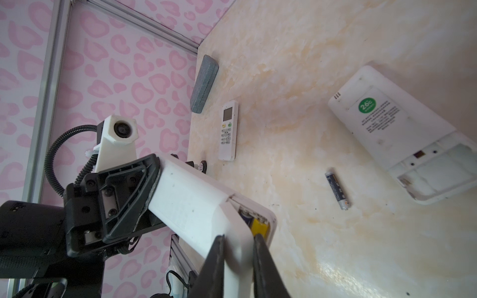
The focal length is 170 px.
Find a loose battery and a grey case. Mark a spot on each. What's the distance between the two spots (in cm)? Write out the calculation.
Loose battery: at (338, 190), depth ≈ 19.2 cm
Grey case: at (204, 83), depth ≈ 50.3 cm
Difference across the image ≈ 31.4 cm
Depth difference = 50.3 − 19.2 = 31.1 cm
Straight-line distance = √(difference across the image² + depth difference²) = √(31.4² + 31.1²) = 44.2 cm
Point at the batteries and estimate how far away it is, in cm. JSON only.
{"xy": [257, 226], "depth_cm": 10.7}
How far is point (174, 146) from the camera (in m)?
0.68
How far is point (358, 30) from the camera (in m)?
0.20
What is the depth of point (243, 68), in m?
0.39
